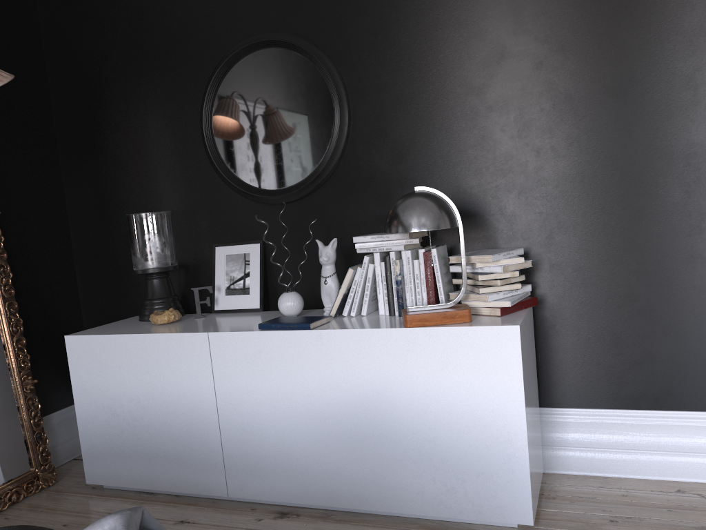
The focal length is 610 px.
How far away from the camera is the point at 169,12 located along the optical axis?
356 centimetres

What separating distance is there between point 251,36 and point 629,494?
301 centimetres

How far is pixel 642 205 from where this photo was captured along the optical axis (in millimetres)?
2801

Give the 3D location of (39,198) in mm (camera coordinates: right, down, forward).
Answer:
(-1971, -495, 3844)

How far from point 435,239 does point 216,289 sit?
1329 millimetres

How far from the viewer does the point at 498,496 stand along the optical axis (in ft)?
8.36

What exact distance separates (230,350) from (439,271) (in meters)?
1.06

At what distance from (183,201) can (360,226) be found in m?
1.15

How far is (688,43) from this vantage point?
2652 mm

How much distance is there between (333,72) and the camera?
3.21 metres

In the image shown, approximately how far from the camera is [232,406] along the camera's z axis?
9.75 ft

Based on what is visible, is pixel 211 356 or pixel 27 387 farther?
pixel 27 387

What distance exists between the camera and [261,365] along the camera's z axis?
2.88 m

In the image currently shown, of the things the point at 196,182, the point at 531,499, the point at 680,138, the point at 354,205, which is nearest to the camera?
the point at 531,499

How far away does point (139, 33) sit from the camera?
366 centimetres

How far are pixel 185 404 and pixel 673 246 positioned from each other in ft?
8.02

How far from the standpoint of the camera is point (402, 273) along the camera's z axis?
2893 millimetres

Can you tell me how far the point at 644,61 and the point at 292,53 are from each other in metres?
1.73

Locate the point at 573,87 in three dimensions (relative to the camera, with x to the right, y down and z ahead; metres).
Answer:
(1.02, -0.88, 2.84)

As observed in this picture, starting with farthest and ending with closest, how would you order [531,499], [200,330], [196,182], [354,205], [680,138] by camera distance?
[196,182]
[354,205]
[200,330]
[680,138]
[531,499]

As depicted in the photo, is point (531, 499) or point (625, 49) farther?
point (625, 49)

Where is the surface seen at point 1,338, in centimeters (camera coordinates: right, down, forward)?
(-195, 34, 339)

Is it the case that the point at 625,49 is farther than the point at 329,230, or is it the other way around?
the point at 329,230
